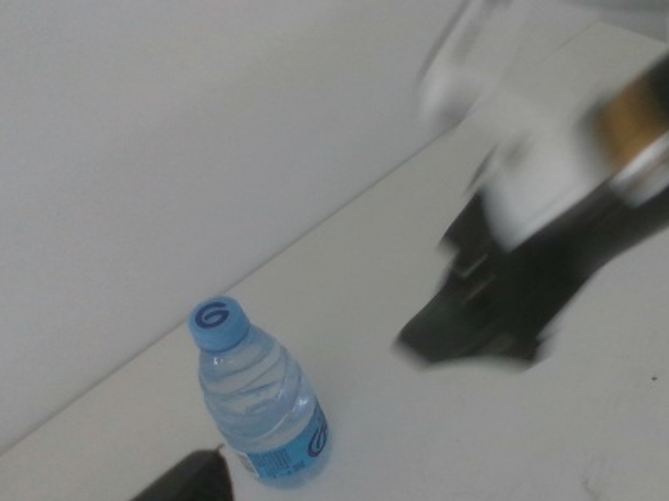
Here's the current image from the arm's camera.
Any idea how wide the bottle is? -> 6.1 centimetres
